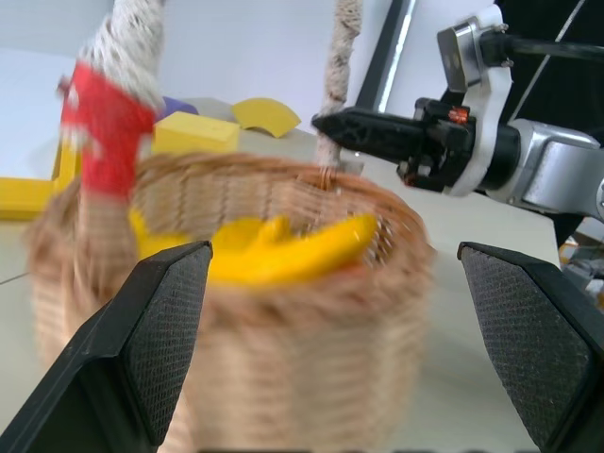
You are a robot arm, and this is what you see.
the surface at x=272, y=246 vs the basket near x=284, y=348 closest: the basket near x=284, y=348
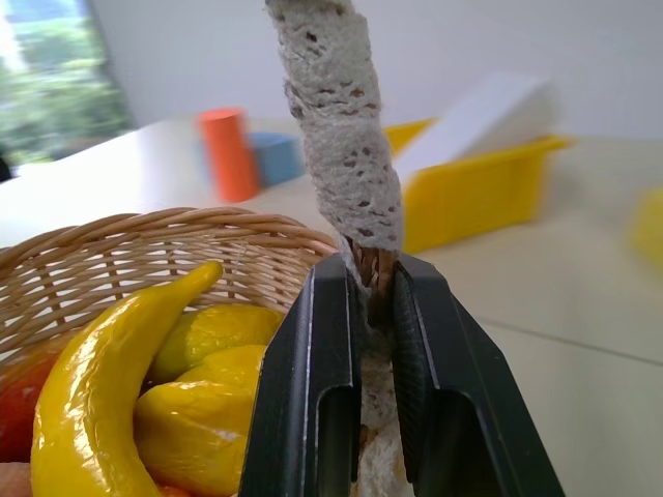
the banana near x=105, y=382 vs the surface at x=127, y=309 closest: the banana near x=105, y=382
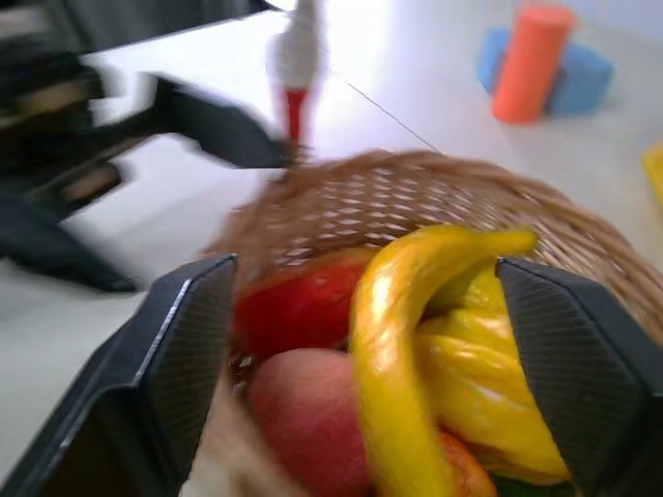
the surface at x=281, y=200 vs the surface at x=270, y=42 closest: the surface at x=270, y=42
